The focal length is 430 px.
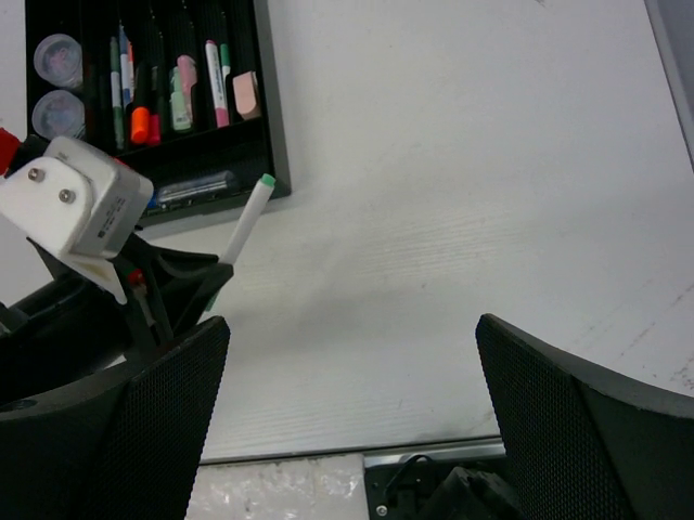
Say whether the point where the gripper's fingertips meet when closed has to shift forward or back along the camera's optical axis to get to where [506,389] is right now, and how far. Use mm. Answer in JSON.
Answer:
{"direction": "back", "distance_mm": 30}

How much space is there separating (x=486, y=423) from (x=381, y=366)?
11.1cm

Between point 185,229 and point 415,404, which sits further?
point 185,229

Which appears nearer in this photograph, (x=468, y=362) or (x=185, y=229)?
(x=468, y=362)

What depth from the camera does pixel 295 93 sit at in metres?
0.486

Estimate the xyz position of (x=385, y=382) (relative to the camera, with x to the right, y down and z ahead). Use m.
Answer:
(0.029, 0.114, 0.420)

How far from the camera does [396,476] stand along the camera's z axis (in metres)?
0.400

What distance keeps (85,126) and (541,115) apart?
50.5 cm

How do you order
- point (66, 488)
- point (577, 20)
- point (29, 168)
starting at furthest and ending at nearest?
point (577, 20) > point (29, 168) > point (66, 488)

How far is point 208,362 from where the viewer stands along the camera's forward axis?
0.129m

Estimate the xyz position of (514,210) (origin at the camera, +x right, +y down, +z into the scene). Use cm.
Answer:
(15.7, -5.6, 42.0)

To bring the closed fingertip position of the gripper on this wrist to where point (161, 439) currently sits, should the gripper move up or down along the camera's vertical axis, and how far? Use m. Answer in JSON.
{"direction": "down", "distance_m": 0.022}

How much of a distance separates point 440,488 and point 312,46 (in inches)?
18.38

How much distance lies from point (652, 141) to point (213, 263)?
42.0 cm

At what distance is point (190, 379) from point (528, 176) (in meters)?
0.396

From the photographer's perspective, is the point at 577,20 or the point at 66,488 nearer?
the point at 66,488

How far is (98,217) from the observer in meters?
0.189

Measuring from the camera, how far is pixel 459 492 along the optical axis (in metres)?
0.271

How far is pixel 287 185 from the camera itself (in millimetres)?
456

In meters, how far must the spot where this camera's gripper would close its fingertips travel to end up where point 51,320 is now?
0.172

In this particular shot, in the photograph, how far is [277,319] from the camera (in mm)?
452

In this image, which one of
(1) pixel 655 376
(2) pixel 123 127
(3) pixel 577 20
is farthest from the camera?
(2) pixel 123 127

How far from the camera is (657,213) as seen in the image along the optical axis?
395 millimetres

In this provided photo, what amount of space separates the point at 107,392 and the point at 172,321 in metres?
0.222

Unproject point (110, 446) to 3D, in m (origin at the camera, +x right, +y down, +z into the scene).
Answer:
(-0.045, 0.033, 0.077)

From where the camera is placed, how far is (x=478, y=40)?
453 millimetres

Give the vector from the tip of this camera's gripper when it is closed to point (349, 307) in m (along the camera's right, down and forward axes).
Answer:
(-0.005, 0.023, 0.289)
